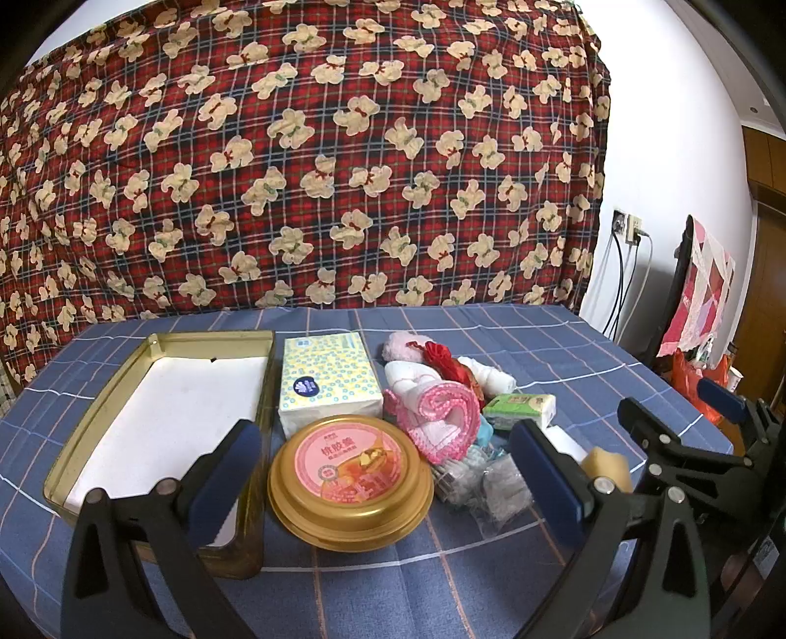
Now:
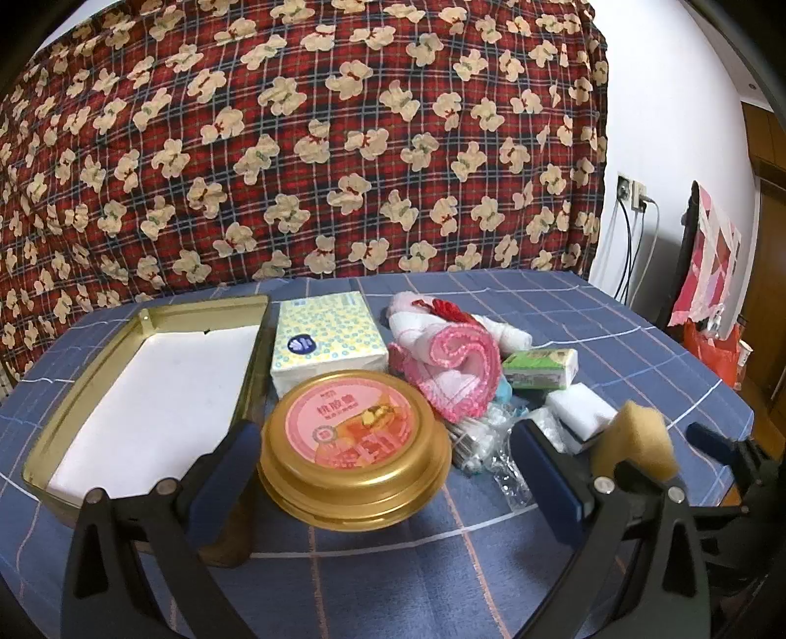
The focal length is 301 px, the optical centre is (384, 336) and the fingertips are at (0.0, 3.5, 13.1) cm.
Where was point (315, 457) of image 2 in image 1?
[320, 492]
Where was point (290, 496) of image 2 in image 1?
[298, 521]
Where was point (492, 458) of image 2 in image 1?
[469, 494]
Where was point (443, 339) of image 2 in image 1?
[431, 397]
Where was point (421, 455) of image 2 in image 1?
[409, 491]
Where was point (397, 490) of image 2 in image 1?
[387, 520]
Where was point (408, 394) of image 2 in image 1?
[399, 439]
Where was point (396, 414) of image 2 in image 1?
[388, 457]
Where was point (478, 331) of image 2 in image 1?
[462, 388]
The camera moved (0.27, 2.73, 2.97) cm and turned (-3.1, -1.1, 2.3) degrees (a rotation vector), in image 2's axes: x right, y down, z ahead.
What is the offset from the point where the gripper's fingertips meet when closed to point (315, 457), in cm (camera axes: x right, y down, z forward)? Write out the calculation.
Match in image 1: (320, 492)
Lens distortion: too large to triangulate
Depth by eye: about 14.2 cm
Right of the camera: about -3.5 cm
Down from the camera: about 6.2 cm
From the fingertips = (right, down, depth) - fingertips = (-3.5, 6.2, 14.2) - (0.0, 3.5, 13.1) = (-3.5, 2.7, 1.1) cm
Would the fingertips close on that exact spot? no
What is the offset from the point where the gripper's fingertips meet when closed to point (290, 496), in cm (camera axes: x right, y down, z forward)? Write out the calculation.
Match in image 1: (298, 521)
Lens distortion: too large to triangulate
Depth by eye: about 13.3 cm
Right of the camera: about -4.8 cm
Down from the camera: about 8.2 cm
From the fingertips = (right, down, depth) - fingertips = (-4.8, 8.2, 13.3) - (0.0, 3.5, 13.1) = (-4.8, 4.7, 0.2) cm
Would the fingertips close on that exact spot? no
